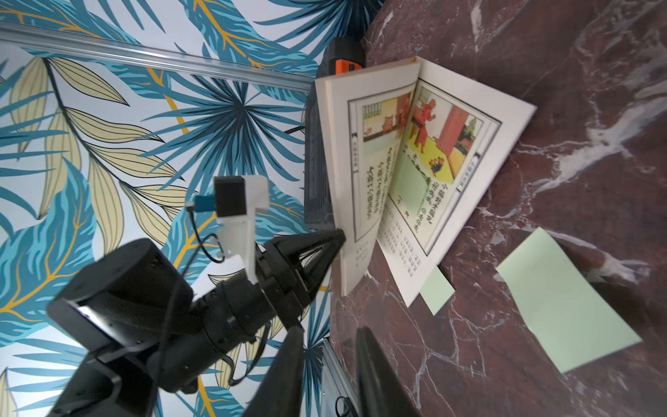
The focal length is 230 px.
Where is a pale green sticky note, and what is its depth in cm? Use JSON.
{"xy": [580, 330], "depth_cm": 15.4}
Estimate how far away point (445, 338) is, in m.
0.263
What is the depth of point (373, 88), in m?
0.223
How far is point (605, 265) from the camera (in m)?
0.144
